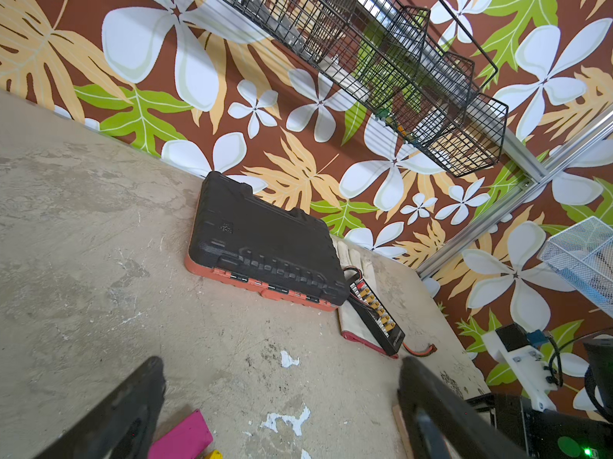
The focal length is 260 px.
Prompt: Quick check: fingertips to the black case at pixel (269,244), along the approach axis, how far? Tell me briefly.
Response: About 27.9 centimetres.

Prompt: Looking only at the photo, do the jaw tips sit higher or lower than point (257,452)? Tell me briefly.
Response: In the photo, the jaw tips appear higher than point (257,452).

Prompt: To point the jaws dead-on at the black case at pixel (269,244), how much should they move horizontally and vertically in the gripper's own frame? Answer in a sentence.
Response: Go 1.5 centimetres left and 11.1 centimetres down.

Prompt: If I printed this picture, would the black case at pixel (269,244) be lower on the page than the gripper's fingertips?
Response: No.

